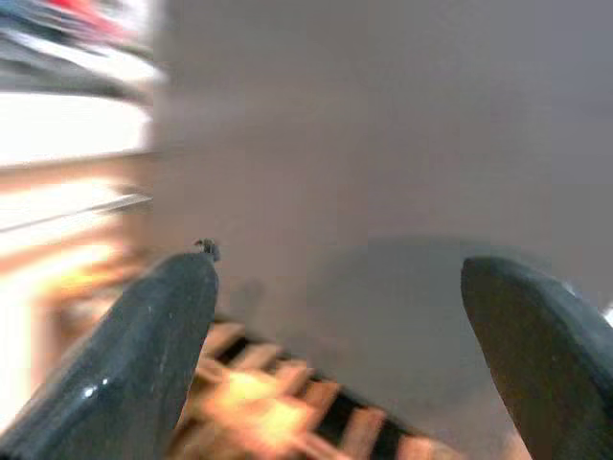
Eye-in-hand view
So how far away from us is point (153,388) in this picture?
The depth at point (153,388) is 63 mm.

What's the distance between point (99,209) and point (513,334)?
Going straight from point (99,209) to point (513,334) covers 353 mm.

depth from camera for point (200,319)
In this image, the depth of point (200,319) is roughly 84 mm.

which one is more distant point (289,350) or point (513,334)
In this photo, of point (289,350) and point (513,334), the more distant one is point (289,350).

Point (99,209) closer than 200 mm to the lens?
No.

